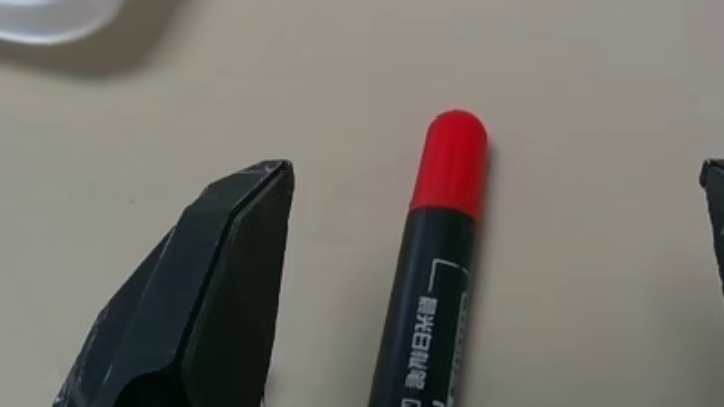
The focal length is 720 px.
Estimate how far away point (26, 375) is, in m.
0.156
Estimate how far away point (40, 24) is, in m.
0.190
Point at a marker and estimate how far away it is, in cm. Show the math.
Location: (426, 290)
Edge pixels: (396, 276), (469, 286)
Span in the image = √((469 - 396)² + (286 - 276)²) = 74 px
Actual span ≈ 1.7 cm
Depth = focal length × actual span / span in the image = 720 × 1.7 / 74 = 16.5 cm
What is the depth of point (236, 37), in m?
0.212
